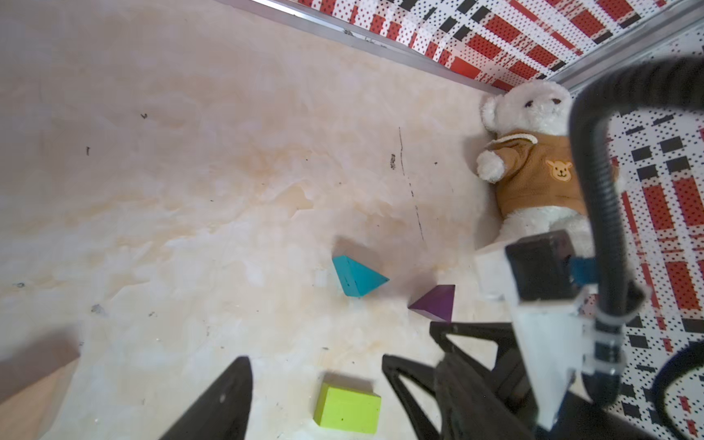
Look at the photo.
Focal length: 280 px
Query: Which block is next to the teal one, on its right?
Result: The purple block is to the right of the teal one.
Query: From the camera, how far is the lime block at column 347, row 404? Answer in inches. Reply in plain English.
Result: About 10.0 inches from the camera.
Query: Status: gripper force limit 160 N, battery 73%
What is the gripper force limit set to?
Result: The gripper force limit is set to 160 N.
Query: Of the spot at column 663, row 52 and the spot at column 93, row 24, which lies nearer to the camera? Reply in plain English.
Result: That's the spot at column 93, row 24.
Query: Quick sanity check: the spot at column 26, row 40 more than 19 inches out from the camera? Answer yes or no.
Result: No
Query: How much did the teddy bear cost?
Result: Can't tell from the photo.
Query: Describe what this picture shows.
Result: A robot gripper hovers over a pale, marked surface with a teal block, a purple block, a lime green block and a white teddy bear in a brown top, beside red, black and white patterned sides.
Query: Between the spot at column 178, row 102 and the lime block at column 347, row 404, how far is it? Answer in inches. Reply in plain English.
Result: It comes to 11.7 inches.
